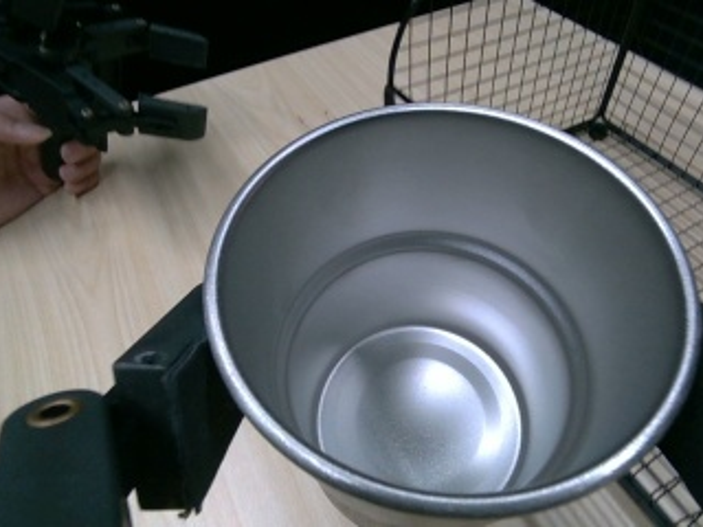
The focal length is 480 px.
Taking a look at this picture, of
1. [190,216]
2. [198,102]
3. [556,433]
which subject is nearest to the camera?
[556,433]

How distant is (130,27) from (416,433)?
361mm

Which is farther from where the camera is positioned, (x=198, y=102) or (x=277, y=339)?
(x=198, y=102)

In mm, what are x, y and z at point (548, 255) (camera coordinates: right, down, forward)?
(40, -2, 94)

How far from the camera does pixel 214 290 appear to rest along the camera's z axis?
0.222 feet

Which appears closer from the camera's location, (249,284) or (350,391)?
(249,284)

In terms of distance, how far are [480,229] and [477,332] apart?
0.032 meters

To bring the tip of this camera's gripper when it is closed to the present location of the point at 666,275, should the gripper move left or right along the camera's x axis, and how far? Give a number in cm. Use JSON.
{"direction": "right", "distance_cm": 2.9}

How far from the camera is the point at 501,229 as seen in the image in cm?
9.9

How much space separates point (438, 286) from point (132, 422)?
0.247 feet

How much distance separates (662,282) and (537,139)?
3.2cm

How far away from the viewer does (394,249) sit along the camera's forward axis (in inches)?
4.40

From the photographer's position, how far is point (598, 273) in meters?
0.083

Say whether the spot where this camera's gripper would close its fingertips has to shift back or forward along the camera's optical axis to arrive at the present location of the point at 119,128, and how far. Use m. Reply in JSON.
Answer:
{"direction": "forward", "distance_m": 0.186}

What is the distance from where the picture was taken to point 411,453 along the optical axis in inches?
4.18

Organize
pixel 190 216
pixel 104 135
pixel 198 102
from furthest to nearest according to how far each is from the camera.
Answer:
1. pixel 198 102
2. pixel 190 216
3. pixel 104 135

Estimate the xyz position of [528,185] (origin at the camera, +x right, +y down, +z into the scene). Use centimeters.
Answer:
(3.4, -1.5, 8.9)

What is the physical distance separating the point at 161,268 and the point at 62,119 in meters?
0.106

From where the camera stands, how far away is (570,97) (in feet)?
1.398

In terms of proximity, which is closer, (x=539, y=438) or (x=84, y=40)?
(x=539, y=438)

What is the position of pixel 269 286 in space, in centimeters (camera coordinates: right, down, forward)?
(-1.5, 0.4, 8.9)

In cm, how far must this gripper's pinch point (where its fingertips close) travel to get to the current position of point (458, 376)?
2.6

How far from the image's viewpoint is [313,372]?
0.113m

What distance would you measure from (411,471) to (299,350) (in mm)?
36

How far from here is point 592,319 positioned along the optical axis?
0.086 meters

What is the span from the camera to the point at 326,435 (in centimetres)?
11.0

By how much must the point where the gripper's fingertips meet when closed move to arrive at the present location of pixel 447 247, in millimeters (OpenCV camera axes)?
(5, -10, -1)
